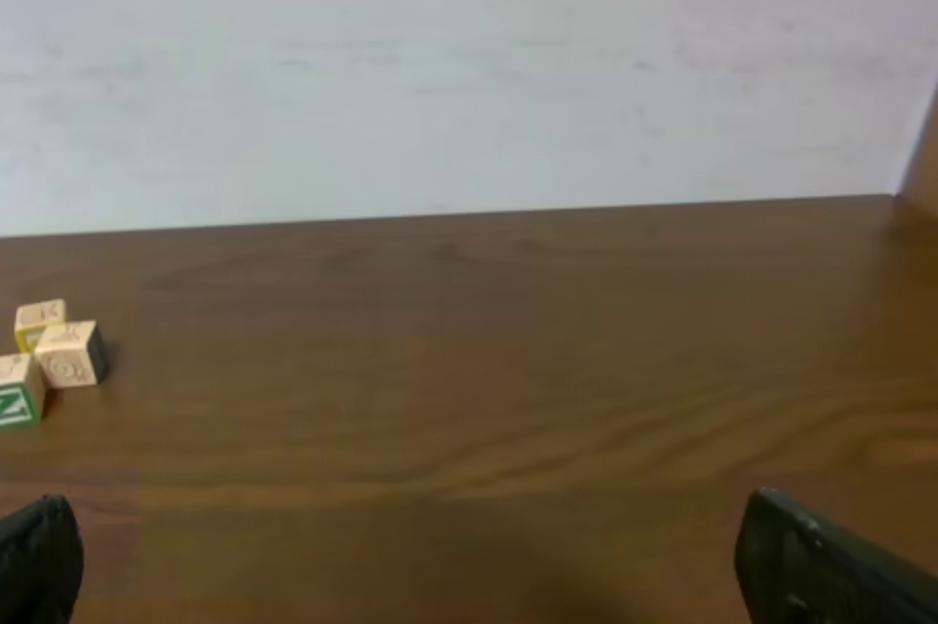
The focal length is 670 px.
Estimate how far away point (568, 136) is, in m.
0.589
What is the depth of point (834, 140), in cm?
61.1
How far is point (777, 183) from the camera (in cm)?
62.9
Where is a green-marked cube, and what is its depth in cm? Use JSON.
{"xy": [7, 391], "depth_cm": 36.1}
